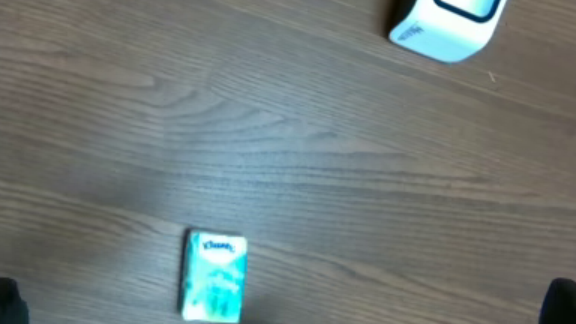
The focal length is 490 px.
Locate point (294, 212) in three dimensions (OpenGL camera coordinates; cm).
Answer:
(0.6, -4.8, -47.6)

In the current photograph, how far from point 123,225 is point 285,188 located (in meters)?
0.153

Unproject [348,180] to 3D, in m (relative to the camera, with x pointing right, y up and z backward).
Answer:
(0.060, -0.018, -0.495)

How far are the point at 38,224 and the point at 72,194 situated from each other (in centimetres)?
3.7

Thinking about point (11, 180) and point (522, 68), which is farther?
point (522, 68)

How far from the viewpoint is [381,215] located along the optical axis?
1.655 feet

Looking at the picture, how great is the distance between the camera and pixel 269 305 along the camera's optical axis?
46.4 cm

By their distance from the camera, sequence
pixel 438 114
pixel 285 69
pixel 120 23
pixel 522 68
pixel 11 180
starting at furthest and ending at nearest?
pixel 522 68, pixel 438 114, pixel 285 69, pixel 120 23, pixel 11 180

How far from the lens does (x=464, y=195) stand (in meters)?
0.537

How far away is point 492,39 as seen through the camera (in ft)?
1.834

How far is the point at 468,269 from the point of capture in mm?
534

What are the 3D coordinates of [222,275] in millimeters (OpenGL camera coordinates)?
(-57, -97, -423)

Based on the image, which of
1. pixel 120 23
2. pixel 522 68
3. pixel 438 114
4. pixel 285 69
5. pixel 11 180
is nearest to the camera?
pixel 11 180

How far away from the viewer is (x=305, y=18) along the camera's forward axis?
48.9 centimetres

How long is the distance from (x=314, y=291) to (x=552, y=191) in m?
0.308

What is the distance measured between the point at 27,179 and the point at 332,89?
0.295 meters

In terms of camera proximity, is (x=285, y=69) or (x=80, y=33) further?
(x=285, y=69)

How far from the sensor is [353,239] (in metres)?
0.494

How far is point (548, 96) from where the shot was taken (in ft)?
1.900

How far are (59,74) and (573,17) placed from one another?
1.923 feet

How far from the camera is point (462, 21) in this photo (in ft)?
1.542

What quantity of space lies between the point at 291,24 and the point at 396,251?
0.830 ft

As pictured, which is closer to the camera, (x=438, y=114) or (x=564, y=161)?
(x=438, y=114)
